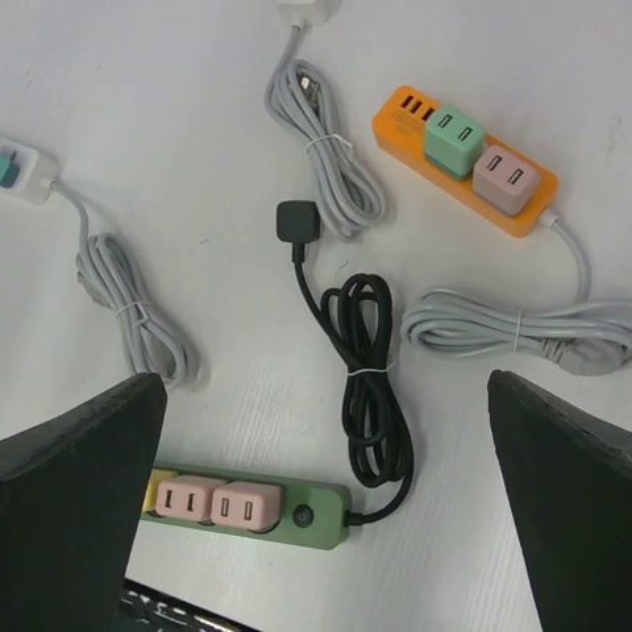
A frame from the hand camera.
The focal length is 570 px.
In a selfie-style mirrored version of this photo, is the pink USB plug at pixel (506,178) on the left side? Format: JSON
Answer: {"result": "yes"}
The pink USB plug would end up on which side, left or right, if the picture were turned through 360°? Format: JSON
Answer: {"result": "right"}
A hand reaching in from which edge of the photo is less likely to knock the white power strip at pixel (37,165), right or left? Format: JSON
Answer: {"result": "right"}
